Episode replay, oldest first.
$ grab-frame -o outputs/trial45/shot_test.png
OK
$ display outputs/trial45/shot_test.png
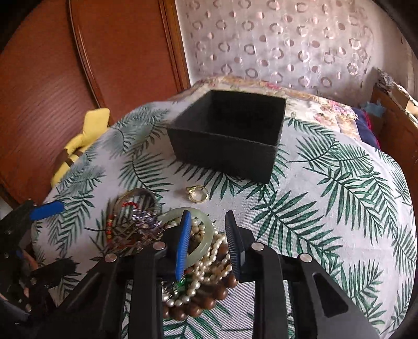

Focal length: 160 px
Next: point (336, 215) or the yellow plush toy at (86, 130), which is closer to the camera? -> Point (336, 215)
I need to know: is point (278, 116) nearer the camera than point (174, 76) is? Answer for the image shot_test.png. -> Yes
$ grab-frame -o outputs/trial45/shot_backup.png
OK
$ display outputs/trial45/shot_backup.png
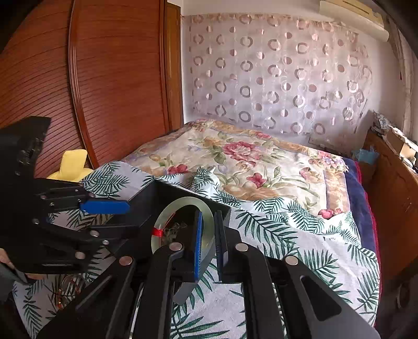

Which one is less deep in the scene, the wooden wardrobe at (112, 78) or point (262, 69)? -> The wooden wardrobe at (112, 78)
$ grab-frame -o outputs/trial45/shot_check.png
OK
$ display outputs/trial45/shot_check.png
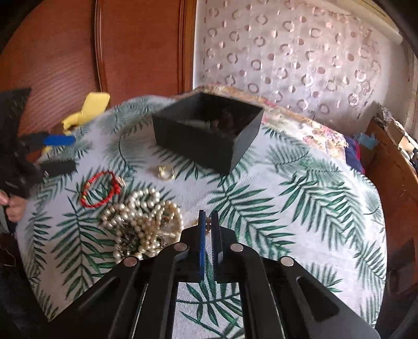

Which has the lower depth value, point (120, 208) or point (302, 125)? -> Point (120, 208)
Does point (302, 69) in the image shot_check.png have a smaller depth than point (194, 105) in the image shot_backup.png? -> Yes
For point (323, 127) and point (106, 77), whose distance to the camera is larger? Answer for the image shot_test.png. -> Point (106, 77)
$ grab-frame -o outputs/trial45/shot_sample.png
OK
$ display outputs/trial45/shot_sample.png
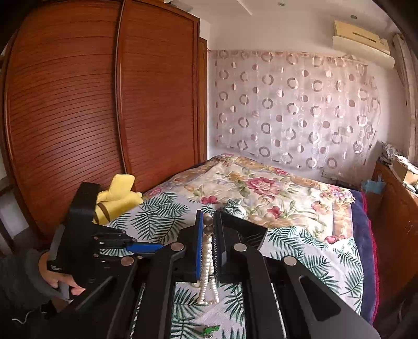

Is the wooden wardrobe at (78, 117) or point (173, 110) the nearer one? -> The wooden wardrobe at (78, 117)
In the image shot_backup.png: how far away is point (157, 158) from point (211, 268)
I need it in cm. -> 75.0 centimeters
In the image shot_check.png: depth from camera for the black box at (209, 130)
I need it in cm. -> 17.4 centimeters
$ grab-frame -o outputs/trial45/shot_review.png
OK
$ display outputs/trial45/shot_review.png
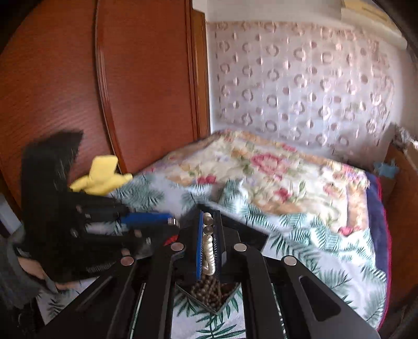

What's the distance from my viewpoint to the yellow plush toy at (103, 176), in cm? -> 55.6 centimeters
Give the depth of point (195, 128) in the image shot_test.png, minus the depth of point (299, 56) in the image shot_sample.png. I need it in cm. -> -104.9 centimeters
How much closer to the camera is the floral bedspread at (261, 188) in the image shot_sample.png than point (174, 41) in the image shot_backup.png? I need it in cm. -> 32.6 centimeters
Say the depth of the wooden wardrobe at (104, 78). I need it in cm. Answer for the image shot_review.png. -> 58.3 centimeters
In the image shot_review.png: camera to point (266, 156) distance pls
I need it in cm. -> 107.5 centimeters
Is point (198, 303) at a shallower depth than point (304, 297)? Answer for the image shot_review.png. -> No
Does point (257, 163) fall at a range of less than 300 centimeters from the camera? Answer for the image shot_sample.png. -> Yes
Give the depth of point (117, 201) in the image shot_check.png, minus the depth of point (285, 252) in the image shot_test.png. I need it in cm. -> 4.4 centimeters
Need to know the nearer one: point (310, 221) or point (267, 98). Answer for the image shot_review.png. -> Point (310, 221)
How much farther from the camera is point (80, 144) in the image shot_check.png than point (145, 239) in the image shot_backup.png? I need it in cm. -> 4.6 centimeters
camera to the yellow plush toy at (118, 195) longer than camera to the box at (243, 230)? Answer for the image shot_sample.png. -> Yes
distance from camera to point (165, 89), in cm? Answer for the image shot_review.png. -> 94.7 centimeters
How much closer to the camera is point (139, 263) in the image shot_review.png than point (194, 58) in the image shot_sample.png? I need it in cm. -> 101.9 centimeters
